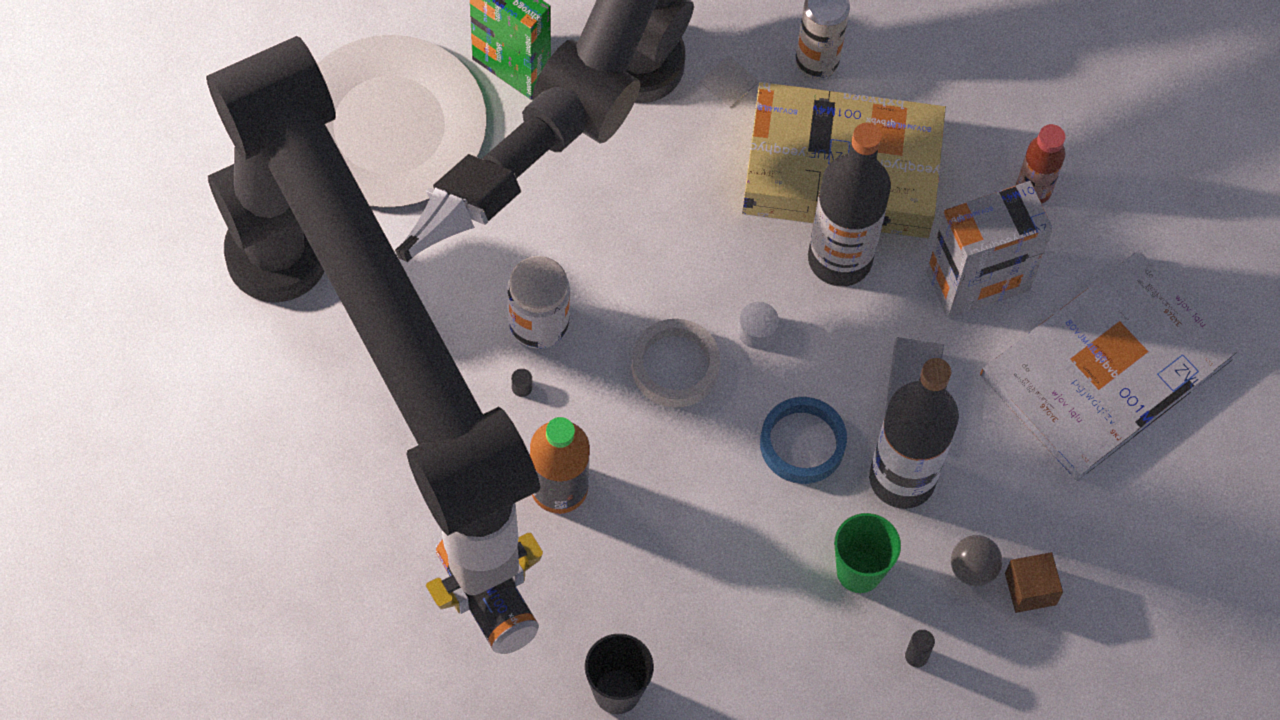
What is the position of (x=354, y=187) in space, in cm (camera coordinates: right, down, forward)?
(-27.3, -16.5, 275.5)

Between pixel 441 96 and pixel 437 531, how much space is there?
54.2cm

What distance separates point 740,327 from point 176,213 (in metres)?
0.666

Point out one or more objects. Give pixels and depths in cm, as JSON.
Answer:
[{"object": "box", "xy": [824, 134], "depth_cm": 332.8}, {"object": "bottle", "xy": [915, 438], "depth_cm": 303.2}]

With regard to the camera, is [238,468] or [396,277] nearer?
[396,277]

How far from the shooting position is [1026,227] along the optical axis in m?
3.168

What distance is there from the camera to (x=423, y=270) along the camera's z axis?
3.307 meters

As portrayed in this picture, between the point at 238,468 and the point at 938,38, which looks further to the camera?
the point at 938,38

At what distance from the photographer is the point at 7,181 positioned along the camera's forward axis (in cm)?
333.6

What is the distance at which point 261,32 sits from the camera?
3.425 metres

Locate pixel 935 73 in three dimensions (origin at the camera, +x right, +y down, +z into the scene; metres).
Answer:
(0.352, -0.341, 3.431)

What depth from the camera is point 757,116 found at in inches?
131.27

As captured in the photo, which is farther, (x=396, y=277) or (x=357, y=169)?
(x=357, y=169)

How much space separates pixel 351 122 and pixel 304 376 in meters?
0.325

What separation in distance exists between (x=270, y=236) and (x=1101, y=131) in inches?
39.08

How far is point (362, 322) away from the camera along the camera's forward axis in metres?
2.722

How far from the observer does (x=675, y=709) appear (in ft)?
10.200

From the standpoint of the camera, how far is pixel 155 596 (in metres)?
3.141
